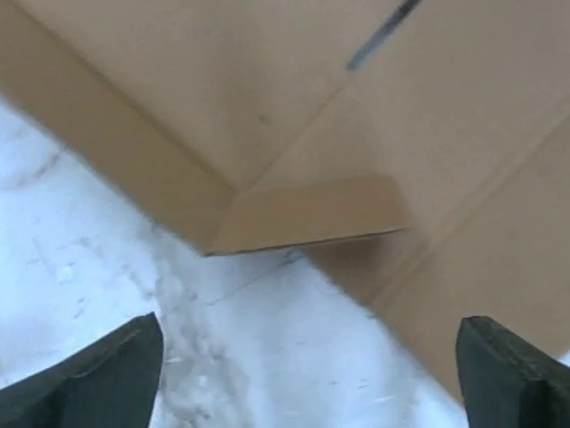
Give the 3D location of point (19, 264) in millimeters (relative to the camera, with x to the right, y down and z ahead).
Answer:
(-96, 19, 226)

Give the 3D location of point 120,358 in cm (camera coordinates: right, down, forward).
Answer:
(-3.2, 2.8, 12.0)

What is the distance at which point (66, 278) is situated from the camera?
0.743 feet

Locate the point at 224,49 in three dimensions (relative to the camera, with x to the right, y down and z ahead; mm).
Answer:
(-21, -58, 223)

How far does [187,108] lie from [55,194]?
5.7 centimetres

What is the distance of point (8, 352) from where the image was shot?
8.92 inches

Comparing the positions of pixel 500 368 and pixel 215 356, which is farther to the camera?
pixel 215 356

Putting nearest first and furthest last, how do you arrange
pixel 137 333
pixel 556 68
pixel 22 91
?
pixel 137 333
pixel 22 91
pixel 556 68

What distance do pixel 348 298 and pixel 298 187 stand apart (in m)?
0.05

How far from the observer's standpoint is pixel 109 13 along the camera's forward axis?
217 millimetres

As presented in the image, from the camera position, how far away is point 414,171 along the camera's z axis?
0.738 feet

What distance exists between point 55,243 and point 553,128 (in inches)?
7.27

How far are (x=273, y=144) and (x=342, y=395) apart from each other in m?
0.10

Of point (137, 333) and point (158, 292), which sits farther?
point (158, 292)

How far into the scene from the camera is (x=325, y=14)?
0.724 feet

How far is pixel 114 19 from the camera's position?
0.712ft

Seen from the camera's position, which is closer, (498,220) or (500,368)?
(500,368)

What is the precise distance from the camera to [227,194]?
217mm

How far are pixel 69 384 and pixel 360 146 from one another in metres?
0.15

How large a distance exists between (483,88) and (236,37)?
0.09 metres

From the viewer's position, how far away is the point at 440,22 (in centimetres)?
21.5

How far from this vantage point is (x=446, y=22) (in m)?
0.21

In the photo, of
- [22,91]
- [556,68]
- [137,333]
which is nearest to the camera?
[137,333]
